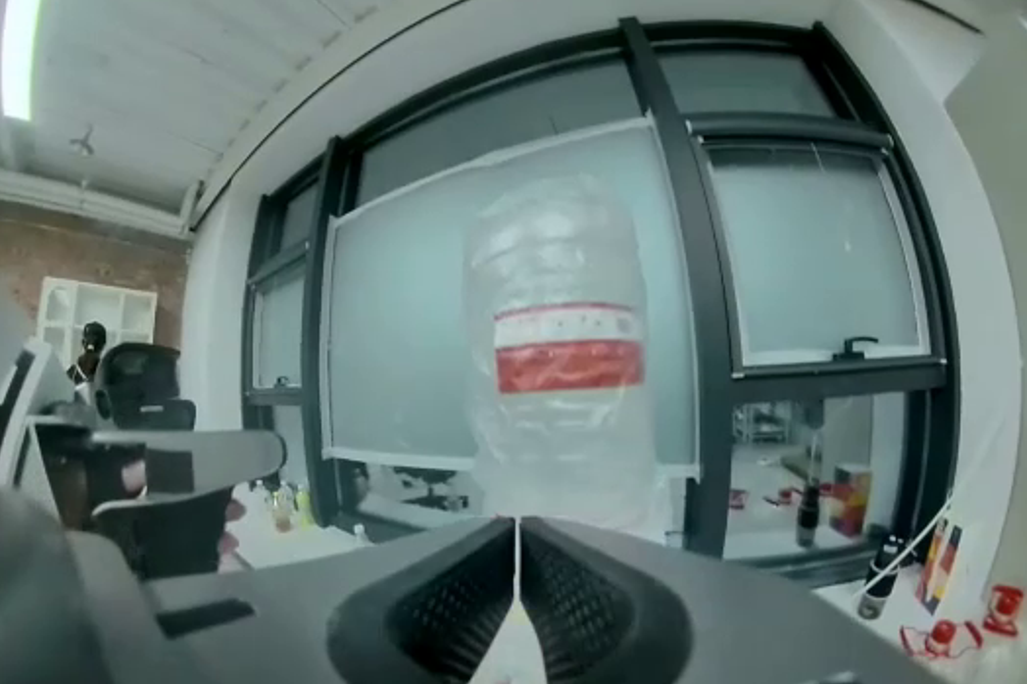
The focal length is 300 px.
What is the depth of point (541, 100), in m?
1.033
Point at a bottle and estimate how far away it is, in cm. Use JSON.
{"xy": [559, 414], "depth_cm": 31.7}
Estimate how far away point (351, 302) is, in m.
1.279
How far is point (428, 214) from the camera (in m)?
1.126
